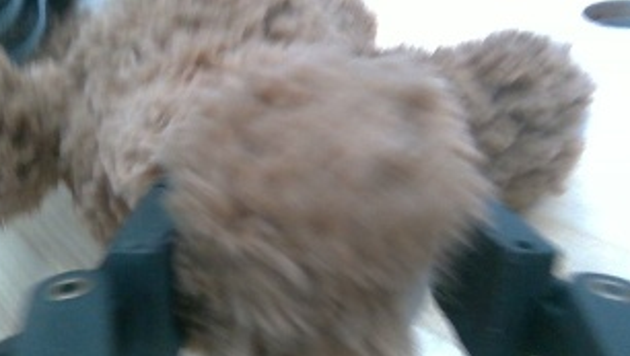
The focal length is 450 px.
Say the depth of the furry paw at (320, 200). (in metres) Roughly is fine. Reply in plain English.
Seen from the camera, the furry paw at (320, 200) lies at a depth of 0.07 metres.

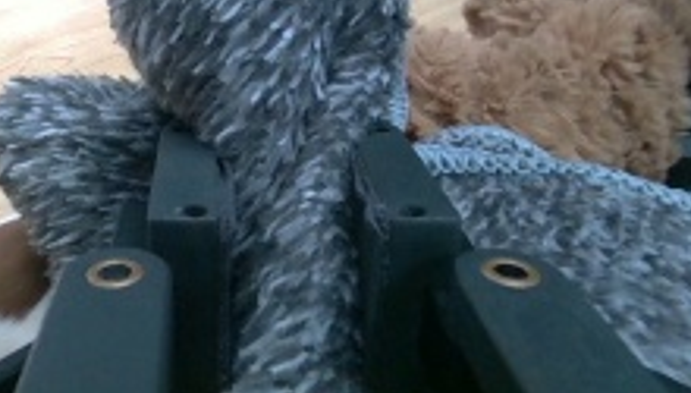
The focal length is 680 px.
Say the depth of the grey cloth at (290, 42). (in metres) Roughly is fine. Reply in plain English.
Seen from the camera, the grey cloth at (290, 42) lies at a depth of 0.10 metres.

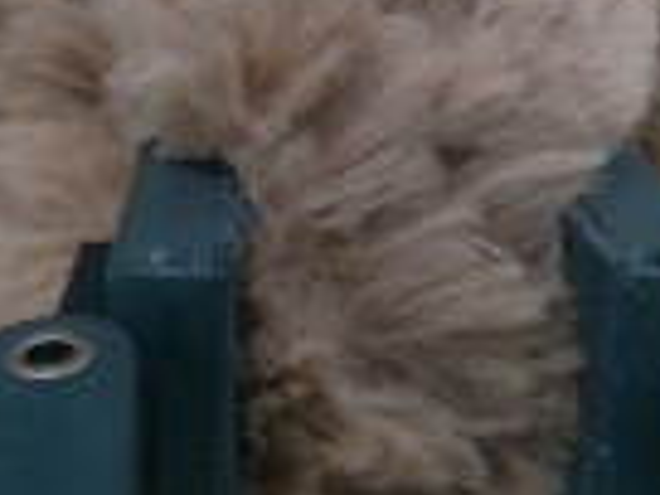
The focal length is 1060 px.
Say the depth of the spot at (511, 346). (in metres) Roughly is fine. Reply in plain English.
Seen from the camera, the spot at (511, 346) lies at a depth of 0.08 metres.

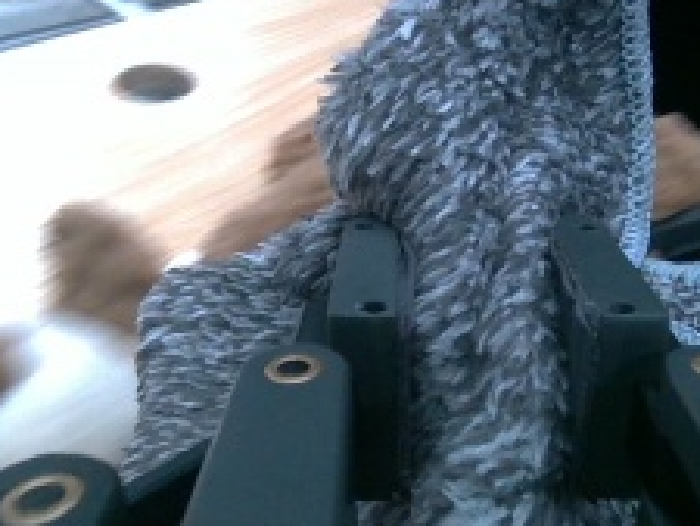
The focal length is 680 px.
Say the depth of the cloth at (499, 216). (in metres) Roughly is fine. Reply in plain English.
Seen from the camera, the cloth at (499, 216) lies at a depth of 0.10 metres.

